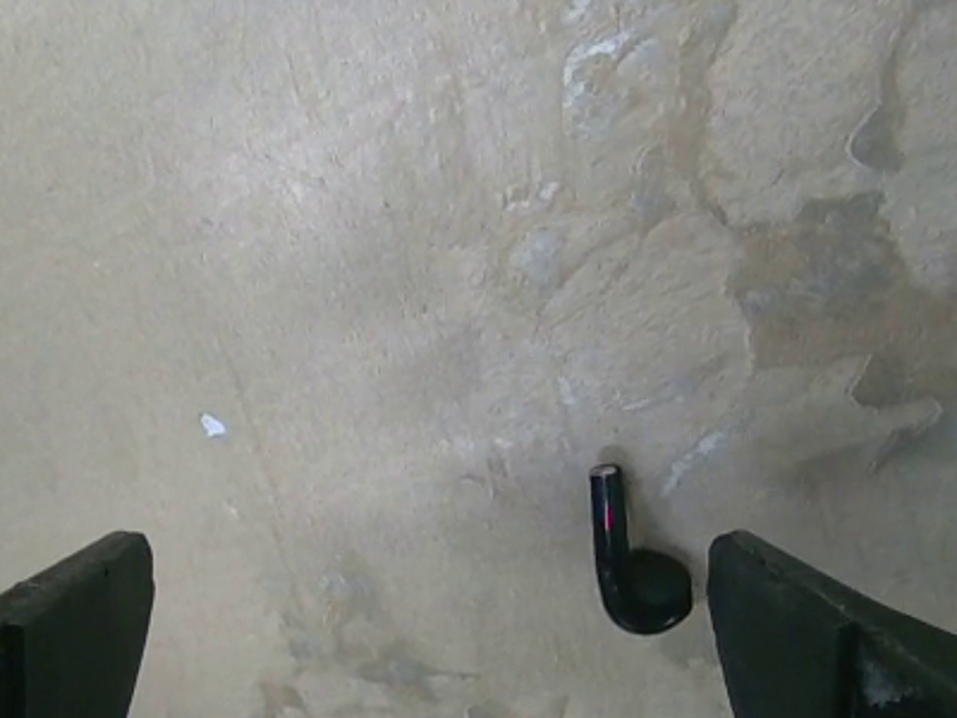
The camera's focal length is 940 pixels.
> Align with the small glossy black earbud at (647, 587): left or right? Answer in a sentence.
The lateral correction needed for the small glossy black earbud at (647, 587) is to the right.
